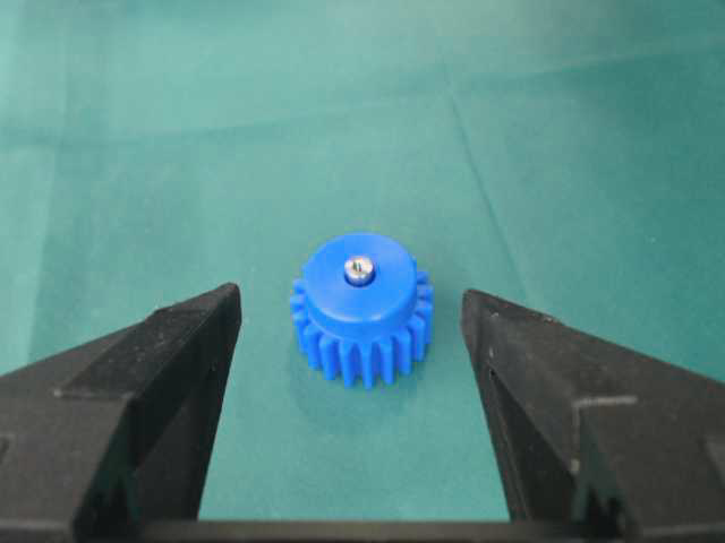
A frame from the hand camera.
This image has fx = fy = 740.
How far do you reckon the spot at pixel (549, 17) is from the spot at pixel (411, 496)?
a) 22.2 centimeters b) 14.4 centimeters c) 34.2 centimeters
c
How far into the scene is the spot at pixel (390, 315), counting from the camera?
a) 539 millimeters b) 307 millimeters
b
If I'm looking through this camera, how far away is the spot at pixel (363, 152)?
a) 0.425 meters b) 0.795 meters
a
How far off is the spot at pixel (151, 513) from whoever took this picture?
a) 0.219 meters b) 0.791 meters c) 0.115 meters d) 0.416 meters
c
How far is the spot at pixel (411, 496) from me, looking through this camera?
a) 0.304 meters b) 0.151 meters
a
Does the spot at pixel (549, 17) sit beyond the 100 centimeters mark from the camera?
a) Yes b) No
b
